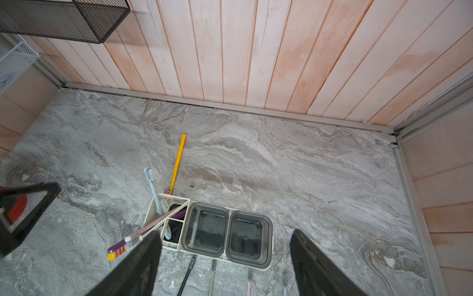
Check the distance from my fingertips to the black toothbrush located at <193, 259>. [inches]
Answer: Roughly 13.3 in
